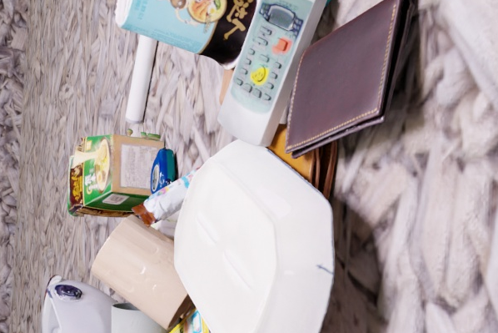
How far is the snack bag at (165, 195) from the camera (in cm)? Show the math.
Edge pixels: (132, 208), (197, 171)
Real size ≈ 8.1 cm
Apparent size = √((197 - 132)² + (208 - 171)²) = 75 px
Focal length ≈ 760 px
Depth = focal length · real size / apparent size = 760 · 8.1 / 75 = 82.1 cm
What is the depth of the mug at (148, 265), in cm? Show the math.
Edge pixels: (102, 244), (192, 309)
Real size ≈ 12.2 cm
Apparent size = √((192 - 102)² + (309 - 244)²) = 111 px
Depth = focal length · real size / apparent size = 760 · 12.2 / 111 = 83.5 cm
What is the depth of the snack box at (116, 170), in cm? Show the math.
Edge pixels: (69, 212), (163, 142)
Real size ≈ 16.0 cm
Apparent size = √((163 - 69)² + (212 - 142)²) = 117 px
Depth = focal length · real size / apparent size = 760 · 16.0 / 117 = 103.9 cm
